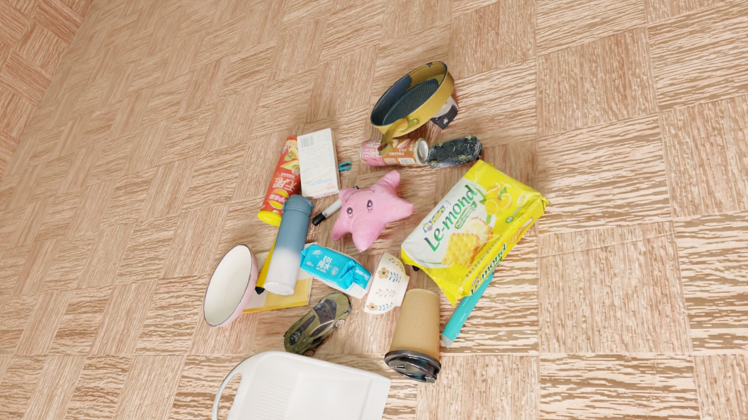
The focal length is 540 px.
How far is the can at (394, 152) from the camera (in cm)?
112.9
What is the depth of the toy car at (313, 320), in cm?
104.1
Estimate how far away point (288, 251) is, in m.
1.117
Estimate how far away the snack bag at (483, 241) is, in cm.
92.5
